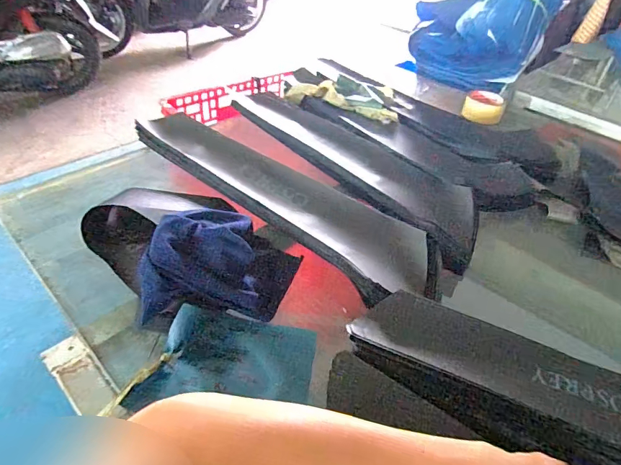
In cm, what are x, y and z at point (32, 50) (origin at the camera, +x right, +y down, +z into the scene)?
(-157.4, -103.1, 231.4)

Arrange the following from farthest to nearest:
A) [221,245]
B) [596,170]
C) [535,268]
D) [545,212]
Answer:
1. [596,170]
2. [545,212]
3. [535,268]
4. [221,245]

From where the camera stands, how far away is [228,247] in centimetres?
52.1

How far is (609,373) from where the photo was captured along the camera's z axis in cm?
39.9

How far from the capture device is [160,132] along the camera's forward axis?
0.751 meters

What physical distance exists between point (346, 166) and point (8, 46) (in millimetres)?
2381

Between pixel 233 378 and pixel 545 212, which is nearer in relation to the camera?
pixel 233 378

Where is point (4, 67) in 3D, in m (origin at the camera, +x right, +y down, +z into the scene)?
(-1.644, -0.889, 2.195)

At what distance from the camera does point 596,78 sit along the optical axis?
2.161m

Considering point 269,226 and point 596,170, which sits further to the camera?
point 596,170

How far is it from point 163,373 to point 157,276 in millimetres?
107

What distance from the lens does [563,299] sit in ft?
1.916

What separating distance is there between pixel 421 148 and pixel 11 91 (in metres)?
2.434

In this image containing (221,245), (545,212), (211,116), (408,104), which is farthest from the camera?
(211,116)

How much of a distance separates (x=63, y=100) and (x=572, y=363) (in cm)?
281.7

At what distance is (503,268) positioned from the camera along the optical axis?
62.2 cm

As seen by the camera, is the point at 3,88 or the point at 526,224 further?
the point at 3,88

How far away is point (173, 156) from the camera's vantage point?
2.421ft

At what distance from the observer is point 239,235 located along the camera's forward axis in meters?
0.535

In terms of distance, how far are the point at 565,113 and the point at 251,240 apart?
91.3 centimetres

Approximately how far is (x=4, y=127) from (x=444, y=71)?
7.184 feet

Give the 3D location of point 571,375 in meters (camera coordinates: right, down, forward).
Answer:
(0.257, 0.141, 0.402)

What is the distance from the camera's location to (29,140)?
6.664 ft
